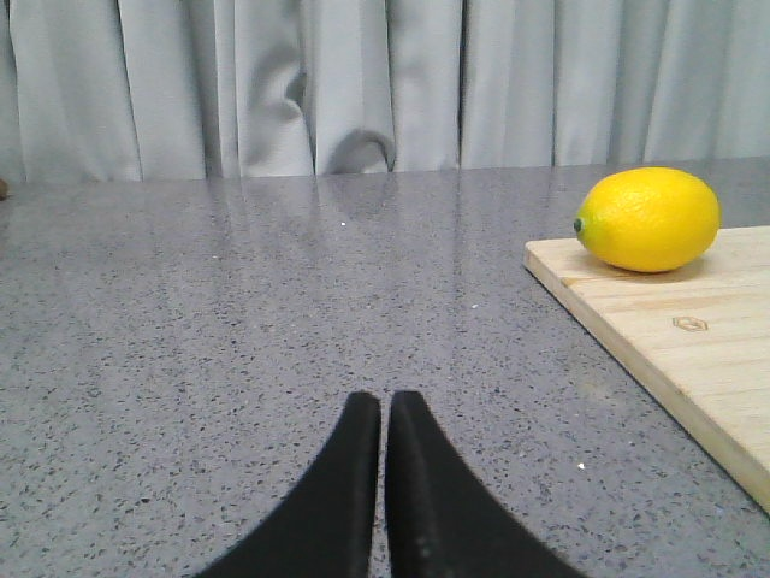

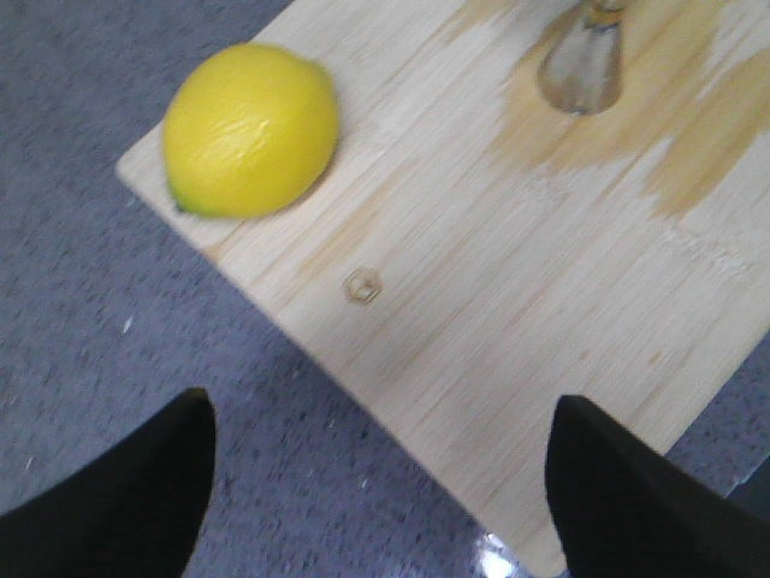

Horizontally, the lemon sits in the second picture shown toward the left.
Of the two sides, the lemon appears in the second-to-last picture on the right.
